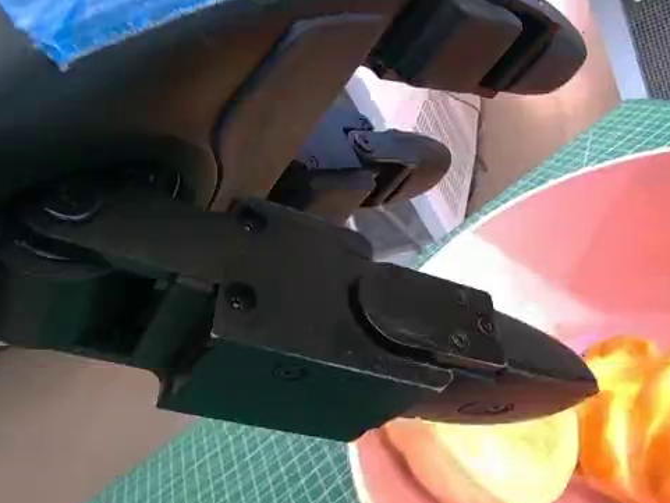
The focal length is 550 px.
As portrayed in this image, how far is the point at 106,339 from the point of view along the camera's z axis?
0.270 ft

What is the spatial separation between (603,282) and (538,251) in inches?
1.36

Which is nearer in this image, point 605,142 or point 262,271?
point 262,271

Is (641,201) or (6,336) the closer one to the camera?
(6,336)

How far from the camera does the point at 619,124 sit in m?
0.43

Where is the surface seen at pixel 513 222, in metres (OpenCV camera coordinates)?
(0.081, -0.013, 0.243)

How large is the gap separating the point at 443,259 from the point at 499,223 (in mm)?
31

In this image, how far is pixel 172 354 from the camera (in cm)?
8.4

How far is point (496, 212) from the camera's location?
24.1 cm

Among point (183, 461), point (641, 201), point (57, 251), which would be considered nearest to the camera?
point (57, 251)

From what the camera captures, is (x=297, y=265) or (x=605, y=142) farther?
(x=605, y=142)

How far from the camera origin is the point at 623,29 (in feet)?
3.28

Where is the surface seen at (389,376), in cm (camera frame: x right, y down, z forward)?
(0.9, 2.0, 8.6)

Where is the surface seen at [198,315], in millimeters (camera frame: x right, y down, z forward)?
(-19, 9, 79)

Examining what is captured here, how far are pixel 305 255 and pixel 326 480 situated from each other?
250 mm

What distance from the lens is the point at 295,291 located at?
0.276 feet

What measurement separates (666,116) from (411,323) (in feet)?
1.33

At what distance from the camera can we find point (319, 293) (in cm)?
8.6

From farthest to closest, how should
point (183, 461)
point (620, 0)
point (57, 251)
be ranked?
1. point (620, 0)
2. point (183, 461)
3. point (57, 251)

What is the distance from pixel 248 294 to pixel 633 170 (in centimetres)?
19.9

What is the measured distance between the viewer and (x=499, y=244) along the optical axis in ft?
0.81

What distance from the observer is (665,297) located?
23.8cm

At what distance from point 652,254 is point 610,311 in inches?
1.29
